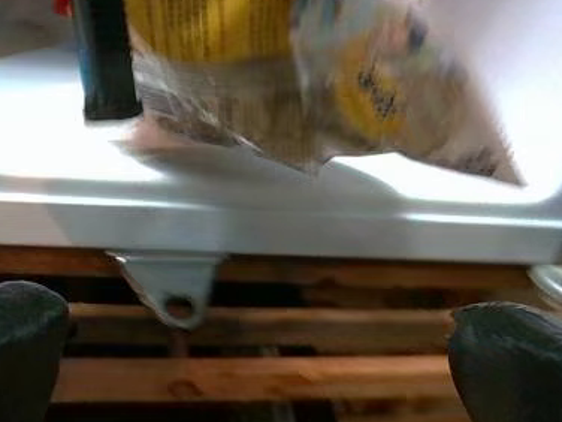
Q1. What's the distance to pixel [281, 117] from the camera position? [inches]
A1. 7.6 inches

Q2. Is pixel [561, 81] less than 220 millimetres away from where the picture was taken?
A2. no

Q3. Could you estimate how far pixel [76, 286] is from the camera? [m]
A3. 0.239 metres

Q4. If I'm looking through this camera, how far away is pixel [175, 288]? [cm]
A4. 22.8 centimetres

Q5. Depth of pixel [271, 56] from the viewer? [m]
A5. 0.177 metres

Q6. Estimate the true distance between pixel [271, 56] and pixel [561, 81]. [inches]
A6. 6.1 inches

